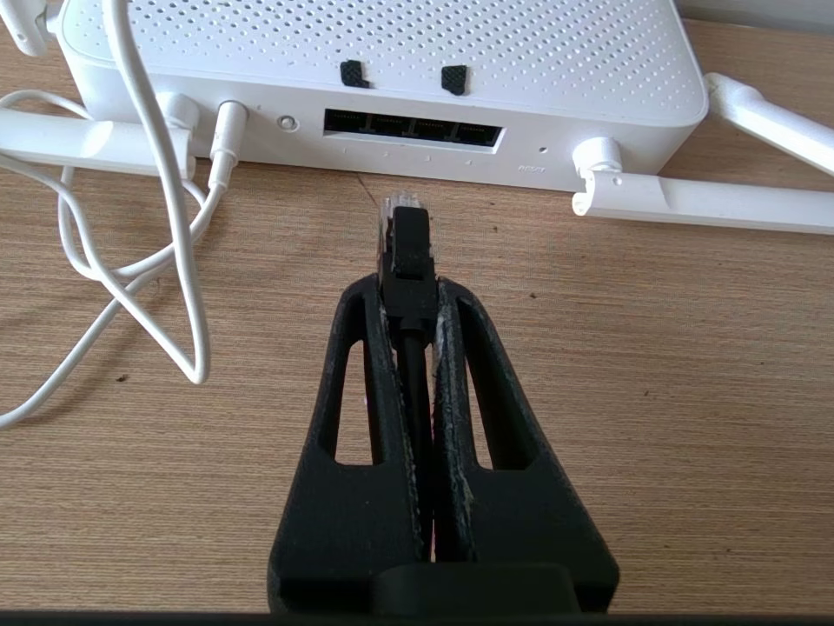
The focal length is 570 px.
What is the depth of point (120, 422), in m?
0.143
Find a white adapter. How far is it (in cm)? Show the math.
Position in the image: (584, 72)
Edges: (183, 95), (706, 95)
Size in pixels = 706 - 183 = 523 px
Physical size ≈ 15.8 cm
Depth = focal length × physical size / size in pixels = 570 × 15.8 / 523 = 17.2 cm
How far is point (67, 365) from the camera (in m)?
0.143
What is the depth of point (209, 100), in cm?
16.2
